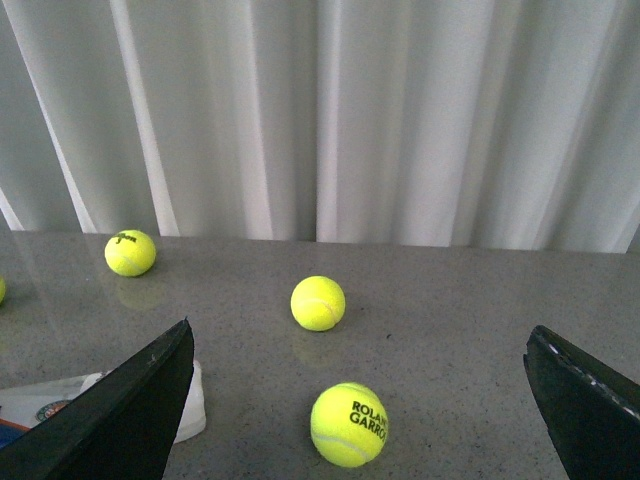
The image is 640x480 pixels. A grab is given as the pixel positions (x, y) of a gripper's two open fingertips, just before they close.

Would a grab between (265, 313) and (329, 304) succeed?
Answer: No

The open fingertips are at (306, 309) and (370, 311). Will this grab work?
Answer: No

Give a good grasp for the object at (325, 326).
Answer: [[287, 305], [350, 303]]

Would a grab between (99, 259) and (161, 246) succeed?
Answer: Yes

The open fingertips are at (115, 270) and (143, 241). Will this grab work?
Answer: Yes

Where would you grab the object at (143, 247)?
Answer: [[102, 257], [159, 249]]

